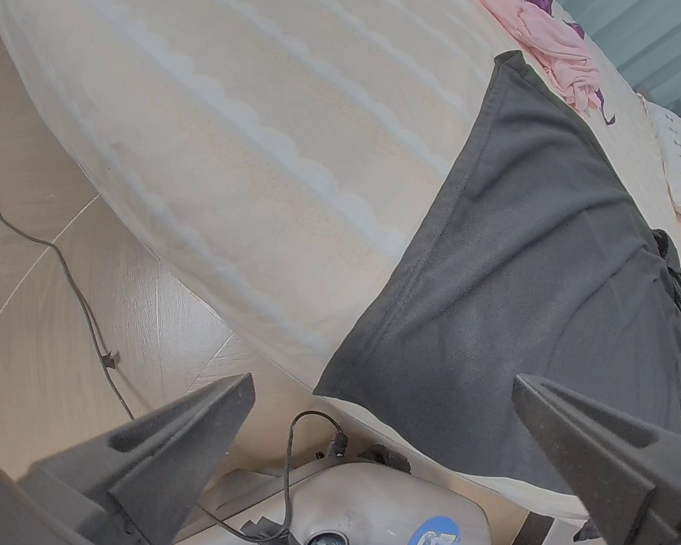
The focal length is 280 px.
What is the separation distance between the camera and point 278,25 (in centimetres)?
16.8

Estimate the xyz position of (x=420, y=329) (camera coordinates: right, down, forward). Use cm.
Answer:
(4.4, 3.3, 15.4)

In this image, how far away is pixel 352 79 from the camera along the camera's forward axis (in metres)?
0.177

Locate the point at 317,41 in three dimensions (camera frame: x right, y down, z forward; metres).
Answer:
(-0.023, -0.175, 0.176)

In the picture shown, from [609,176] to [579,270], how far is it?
214 mm

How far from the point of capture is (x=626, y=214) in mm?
270

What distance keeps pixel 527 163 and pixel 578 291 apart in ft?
0.421

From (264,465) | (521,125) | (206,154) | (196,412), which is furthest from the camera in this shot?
(264,465)

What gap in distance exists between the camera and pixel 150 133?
0.136m

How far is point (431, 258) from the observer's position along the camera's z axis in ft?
0.533

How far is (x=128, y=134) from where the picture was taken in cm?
13.5

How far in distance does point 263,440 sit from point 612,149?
82.5cm

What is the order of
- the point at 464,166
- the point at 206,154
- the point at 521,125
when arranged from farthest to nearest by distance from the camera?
the point at 521,125
the point at 464,166
the point at 206,154

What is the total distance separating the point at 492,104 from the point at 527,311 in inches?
7.72

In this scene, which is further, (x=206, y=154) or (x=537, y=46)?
(x=537, y=46)

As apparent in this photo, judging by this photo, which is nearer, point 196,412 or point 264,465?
point 196,412

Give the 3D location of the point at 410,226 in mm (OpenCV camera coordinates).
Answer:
(42, -27, 166)

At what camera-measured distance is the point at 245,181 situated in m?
0.144

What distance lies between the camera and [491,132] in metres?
0.205

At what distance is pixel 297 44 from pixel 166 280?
0.476 m

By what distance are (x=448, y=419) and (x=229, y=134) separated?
0.208 metres

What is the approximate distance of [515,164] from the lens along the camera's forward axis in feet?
0.679

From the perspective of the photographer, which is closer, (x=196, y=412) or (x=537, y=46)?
(x=196, y=412)
